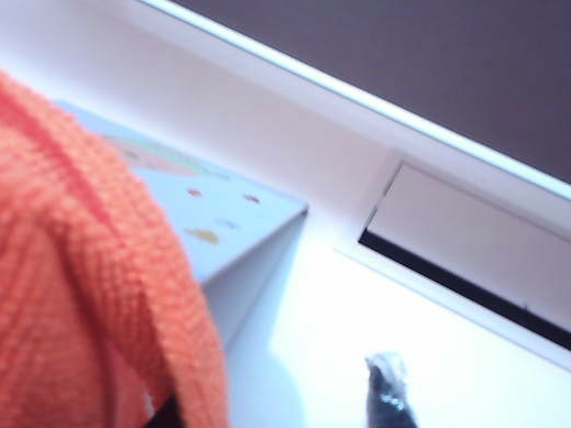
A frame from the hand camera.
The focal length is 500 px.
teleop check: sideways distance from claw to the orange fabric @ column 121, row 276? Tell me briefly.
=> Approximately 32 millimetres to the left.
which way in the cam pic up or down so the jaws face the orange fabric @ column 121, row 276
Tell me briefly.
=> Up.
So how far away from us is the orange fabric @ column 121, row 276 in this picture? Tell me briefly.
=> The orange fabric @ column 121, row 276 sits about 93 millimetres away.
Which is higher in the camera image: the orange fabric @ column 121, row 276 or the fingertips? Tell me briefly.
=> In the camera image, the orange fabric @ column 121, row 276 appears higher than the fingertips.
